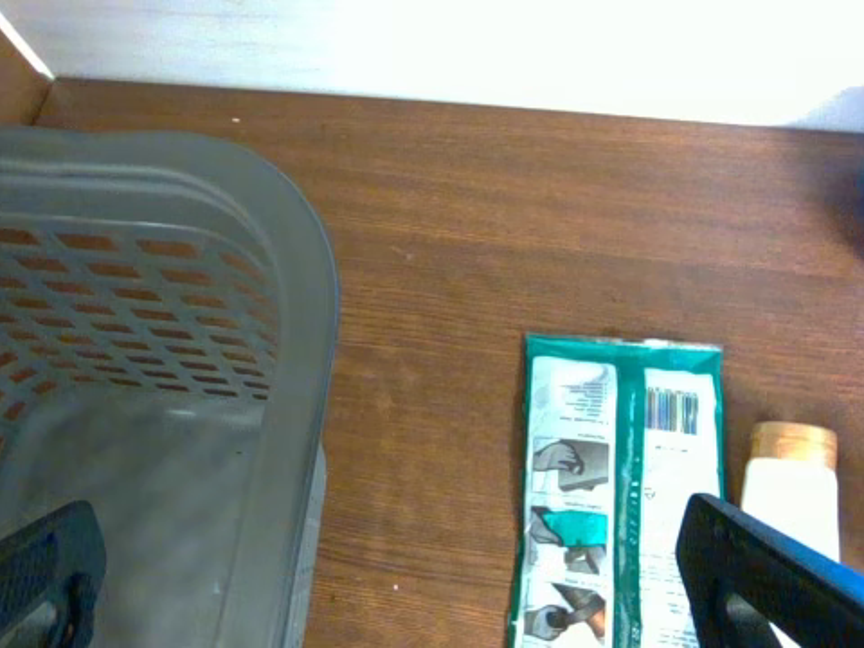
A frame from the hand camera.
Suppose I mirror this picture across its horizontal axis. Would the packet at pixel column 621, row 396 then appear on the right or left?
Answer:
right
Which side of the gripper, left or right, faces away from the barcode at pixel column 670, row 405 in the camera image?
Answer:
left
